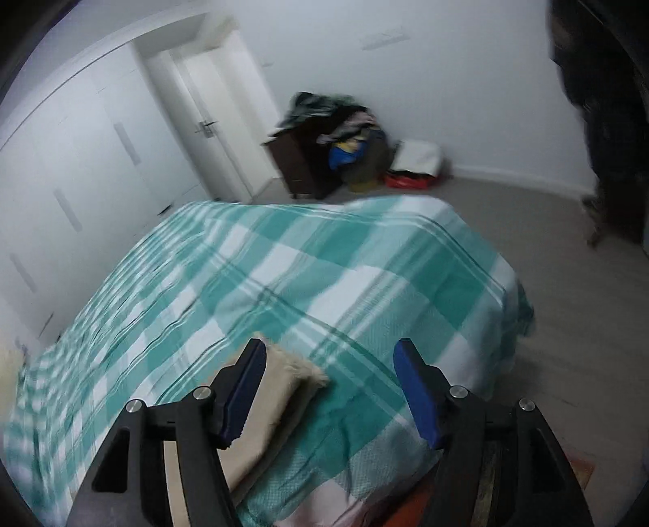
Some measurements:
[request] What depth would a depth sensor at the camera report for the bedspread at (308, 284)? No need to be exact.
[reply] 304 millimeters
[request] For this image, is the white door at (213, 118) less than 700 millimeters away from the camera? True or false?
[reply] false
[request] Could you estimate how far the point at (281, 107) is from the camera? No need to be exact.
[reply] 1764 millimeters
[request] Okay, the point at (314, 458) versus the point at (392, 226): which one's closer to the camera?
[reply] the point at (314, 458)
